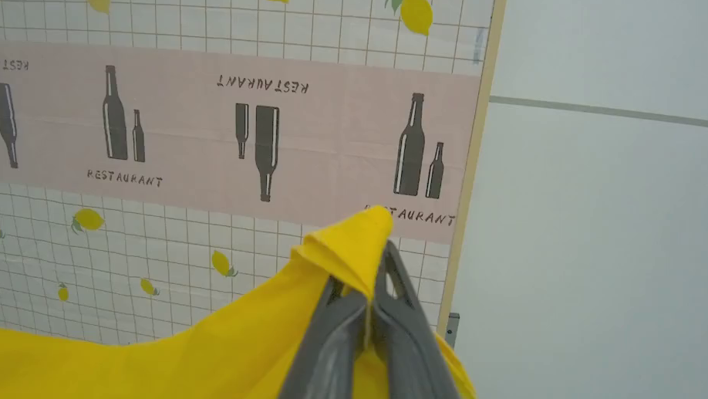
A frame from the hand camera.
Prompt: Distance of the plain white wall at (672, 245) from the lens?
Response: 31.3 in

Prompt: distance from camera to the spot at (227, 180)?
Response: 29.0 in

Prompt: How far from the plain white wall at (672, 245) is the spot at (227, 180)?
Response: 37.1 in

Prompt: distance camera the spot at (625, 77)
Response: 29.1 in

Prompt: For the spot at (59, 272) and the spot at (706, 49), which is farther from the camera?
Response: the spot at (59, 272)

